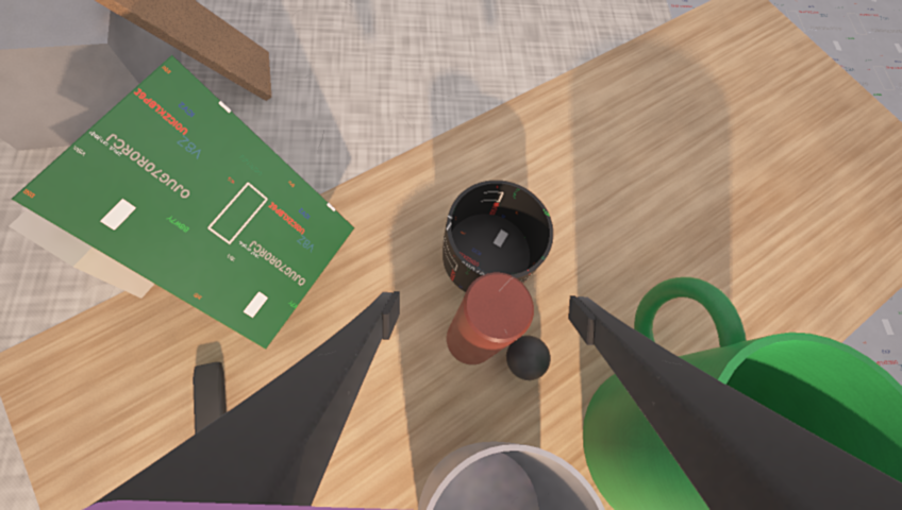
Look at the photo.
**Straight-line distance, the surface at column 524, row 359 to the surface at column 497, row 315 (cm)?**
7cm.

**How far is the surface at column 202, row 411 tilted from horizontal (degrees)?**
0 deg.

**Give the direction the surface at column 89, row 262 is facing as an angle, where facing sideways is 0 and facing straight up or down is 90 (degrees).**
0 deg.

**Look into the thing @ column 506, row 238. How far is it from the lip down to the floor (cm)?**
4cm.

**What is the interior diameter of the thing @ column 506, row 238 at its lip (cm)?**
6cm.

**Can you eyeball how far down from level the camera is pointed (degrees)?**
69 deg.

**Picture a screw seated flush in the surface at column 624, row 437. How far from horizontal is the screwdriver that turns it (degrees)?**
0 deg.

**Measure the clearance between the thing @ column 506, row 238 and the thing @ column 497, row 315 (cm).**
1cm.

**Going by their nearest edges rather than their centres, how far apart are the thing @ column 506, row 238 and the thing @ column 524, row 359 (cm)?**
3cm.

